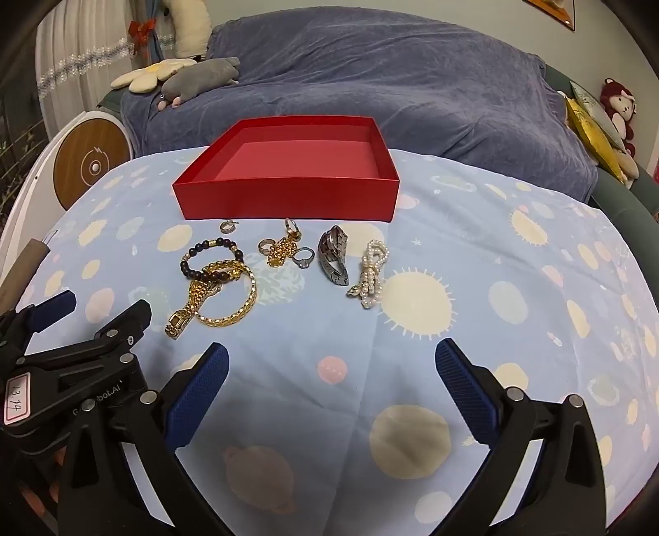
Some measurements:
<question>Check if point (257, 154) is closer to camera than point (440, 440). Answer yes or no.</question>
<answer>No.</answer>
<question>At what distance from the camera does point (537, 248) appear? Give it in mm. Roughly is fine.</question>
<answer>239 millimetres.</answer>
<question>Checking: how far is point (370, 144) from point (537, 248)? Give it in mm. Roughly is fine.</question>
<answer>316 millimetres.</answer>
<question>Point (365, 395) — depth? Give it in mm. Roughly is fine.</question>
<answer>145 millimetres.</answer>
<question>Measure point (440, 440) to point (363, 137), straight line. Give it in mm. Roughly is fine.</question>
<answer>444 millimetres.</answer>
